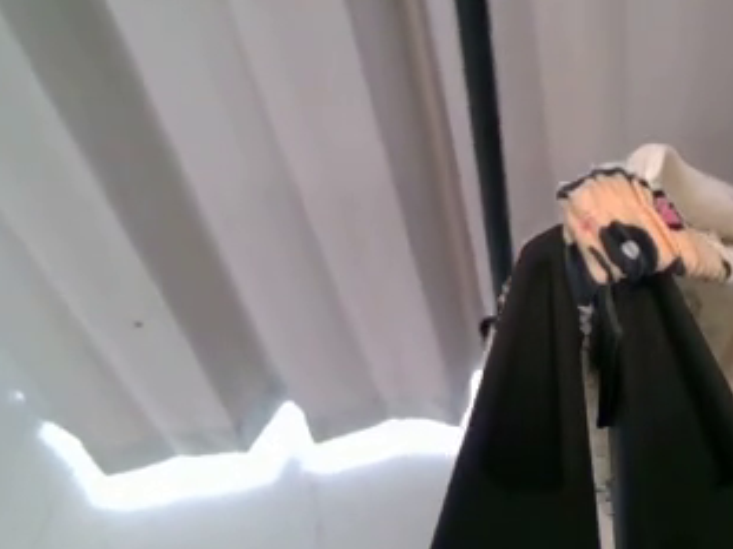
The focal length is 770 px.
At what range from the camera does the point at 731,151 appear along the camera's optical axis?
96.5cm

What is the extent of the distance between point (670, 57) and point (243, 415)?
1019 millimetres

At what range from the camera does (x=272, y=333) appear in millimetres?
1456

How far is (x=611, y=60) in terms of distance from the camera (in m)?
0.918

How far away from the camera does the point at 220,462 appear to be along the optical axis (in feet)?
4.741

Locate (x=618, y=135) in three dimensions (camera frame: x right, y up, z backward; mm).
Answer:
(343, 190, -993)

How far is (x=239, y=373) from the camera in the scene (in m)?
1.549

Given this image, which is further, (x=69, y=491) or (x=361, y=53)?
(x=69, y=491)

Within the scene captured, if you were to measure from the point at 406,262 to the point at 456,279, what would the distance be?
0.095 meters

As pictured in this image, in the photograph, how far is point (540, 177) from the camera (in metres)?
1.077

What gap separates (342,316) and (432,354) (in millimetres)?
182

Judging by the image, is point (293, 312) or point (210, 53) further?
point (293, 312)

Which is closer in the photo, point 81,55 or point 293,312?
point 81,55

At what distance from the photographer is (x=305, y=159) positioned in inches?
44.64

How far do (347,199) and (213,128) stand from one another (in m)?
0.212

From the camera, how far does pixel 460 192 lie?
3.744 ft

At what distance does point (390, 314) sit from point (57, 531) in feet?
2.267

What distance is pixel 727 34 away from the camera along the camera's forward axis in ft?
2.763

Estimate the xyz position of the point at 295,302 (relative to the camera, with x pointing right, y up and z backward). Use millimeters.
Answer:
(-117, -50, -1397)

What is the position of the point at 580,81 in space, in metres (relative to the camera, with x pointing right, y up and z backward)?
(0.279, 0.253, -0.957)

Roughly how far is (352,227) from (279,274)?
18.2 cm
